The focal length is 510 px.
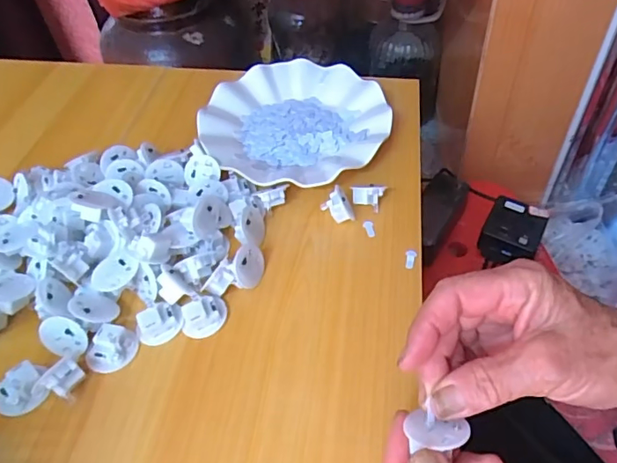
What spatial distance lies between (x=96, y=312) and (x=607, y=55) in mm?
736

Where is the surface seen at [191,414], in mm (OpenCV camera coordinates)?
(-71, 113, 345)

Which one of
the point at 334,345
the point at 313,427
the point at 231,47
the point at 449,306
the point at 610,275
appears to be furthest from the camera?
the point at 231,47

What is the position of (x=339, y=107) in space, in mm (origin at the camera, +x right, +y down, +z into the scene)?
(34, -133, 531)

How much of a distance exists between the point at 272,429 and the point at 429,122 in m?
0.98

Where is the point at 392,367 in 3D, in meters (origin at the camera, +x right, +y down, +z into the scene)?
(0.058, 0.091, 0.352)

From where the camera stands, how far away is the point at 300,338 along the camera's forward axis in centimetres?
37.5

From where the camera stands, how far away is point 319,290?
0.40 metres

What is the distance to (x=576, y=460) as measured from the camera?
360 millimetres

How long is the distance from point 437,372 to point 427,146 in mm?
921

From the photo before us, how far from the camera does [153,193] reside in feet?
1.47

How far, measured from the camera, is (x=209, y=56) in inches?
42.10

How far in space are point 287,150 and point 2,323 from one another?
257 millimetres

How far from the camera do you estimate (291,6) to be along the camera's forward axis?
119.0 centimetres

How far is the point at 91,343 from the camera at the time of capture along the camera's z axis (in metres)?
0.37

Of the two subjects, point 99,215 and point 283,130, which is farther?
point 283,130

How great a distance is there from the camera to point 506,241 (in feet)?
2.12

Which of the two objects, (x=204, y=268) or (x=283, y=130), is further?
(x=283, y=130)

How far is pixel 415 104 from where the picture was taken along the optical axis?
1.811 ft

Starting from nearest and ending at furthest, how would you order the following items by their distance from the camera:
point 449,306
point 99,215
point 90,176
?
point 449,306 → point 99,215 → point 90,176

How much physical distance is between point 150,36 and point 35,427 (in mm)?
851

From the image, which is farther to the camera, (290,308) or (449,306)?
(290,308)

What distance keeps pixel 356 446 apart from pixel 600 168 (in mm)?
832
